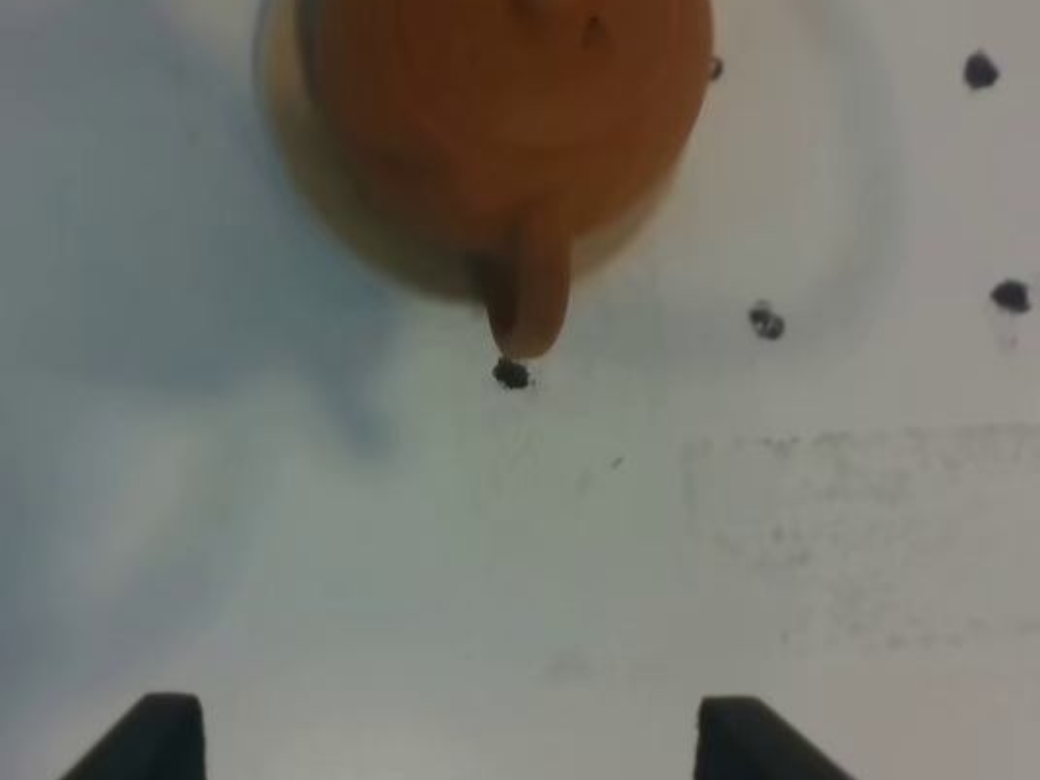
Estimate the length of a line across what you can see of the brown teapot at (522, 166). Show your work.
Physical size ≈ 7.1 cm
Endpoints: (350, 166), (674, 166)
Size in the image = 674 - 350 = 324 px
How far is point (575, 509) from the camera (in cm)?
30.9
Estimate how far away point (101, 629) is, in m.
0.290
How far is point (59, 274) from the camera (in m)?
0.287
